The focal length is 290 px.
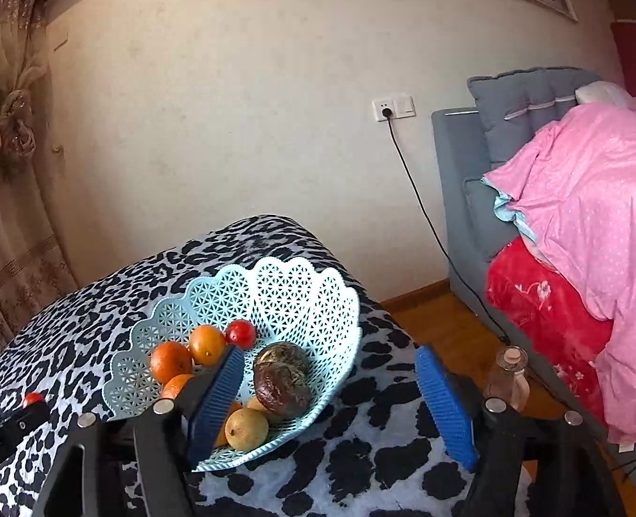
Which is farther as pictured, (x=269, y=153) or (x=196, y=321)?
(x=269, y=153)

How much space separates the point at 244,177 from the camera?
102.5 centimetres

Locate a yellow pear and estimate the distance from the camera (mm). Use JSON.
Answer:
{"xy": [246, 429], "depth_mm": 144}

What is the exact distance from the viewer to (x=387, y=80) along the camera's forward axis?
38.55 inches

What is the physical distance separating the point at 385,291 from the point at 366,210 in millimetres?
393

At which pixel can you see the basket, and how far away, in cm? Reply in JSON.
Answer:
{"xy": [302, 295], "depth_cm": 26.7}

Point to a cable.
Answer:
(388,112)

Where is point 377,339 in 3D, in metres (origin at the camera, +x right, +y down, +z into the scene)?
(0.050, 0.067, 0.234)

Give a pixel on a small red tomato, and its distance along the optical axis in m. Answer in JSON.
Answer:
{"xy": [241, 333], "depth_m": 0.248}

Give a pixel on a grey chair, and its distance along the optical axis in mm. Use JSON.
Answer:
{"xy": [472, 152], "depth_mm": 993}

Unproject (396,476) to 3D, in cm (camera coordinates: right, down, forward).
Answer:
(4.3, 12.0, 12.3)

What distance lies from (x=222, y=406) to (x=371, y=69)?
1199 mm

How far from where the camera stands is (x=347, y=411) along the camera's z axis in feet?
0.578

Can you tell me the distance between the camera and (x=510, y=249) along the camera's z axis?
89.0 centimetres

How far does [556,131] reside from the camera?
29.19 inches

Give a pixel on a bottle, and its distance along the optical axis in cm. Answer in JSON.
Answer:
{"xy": [512, 379], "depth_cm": 66.4}

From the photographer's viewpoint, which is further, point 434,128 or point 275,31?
point 434,128

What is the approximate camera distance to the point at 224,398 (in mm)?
91

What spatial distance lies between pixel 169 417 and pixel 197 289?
0.771 feet

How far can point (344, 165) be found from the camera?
1.076 m

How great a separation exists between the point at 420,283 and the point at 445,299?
0.496ft

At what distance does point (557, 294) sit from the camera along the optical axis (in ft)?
2.148

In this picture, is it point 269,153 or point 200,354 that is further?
point 269,153
